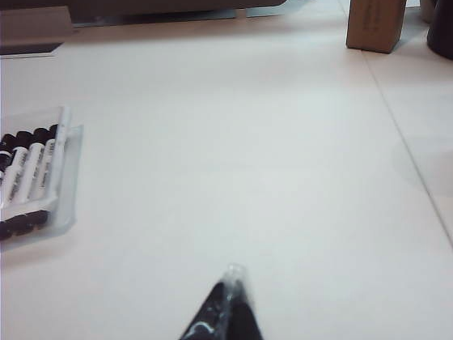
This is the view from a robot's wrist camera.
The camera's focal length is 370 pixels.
left or right to line up w/ the marker at (40, 135)? Answer in a sentence.
That's left.
How much further along its pointing direction must the tool tip go to reach the level of the marker at (40, 135)? Tell me briefly.
Estimated 268 mm.
